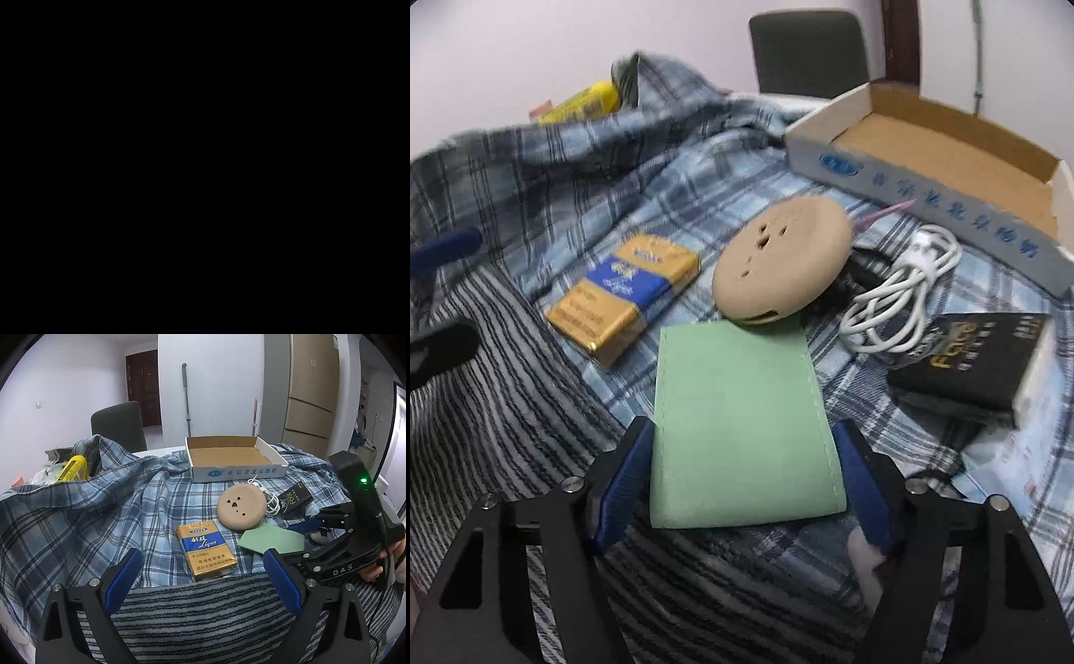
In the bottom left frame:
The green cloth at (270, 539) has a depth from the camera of 20.9 cm.
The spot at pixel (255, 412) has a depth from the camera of 100.0 cm.
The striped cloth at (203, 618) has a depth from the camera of 11.4 cm.
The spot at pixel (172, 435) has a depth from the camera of 138.0 cm.
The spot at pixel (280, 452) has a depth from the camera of 45.3 cm.
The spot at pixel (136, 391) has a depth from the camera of 285.0 cm.
